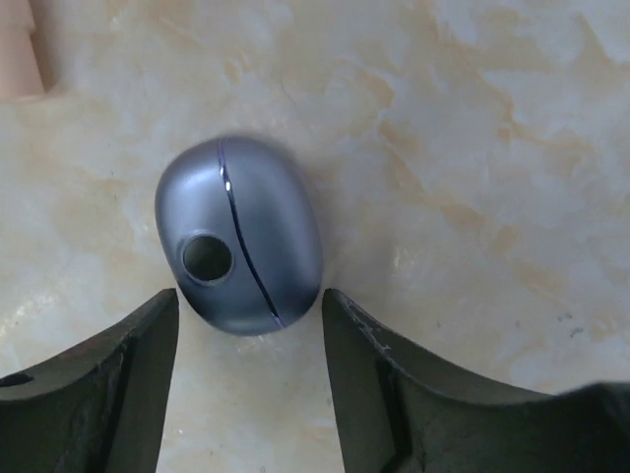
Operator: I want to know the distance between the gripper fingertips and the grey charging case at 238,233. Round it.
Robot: 4 cm.
